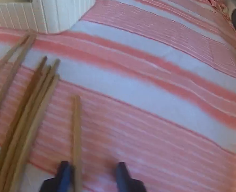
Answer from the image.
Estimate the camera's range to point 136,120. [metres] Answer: 0.140 metres
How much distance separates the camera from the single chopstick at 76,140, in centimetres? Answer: 12.1 centimetres
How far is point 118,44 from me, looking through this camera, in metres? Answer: 0.188 metres
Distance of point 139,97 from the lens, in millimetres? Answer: 153 millimetres
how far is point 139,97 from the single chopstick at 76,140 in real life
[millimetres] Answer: 70 millimetres
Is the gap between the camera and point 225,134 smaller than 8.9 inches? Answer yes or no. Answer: Yes
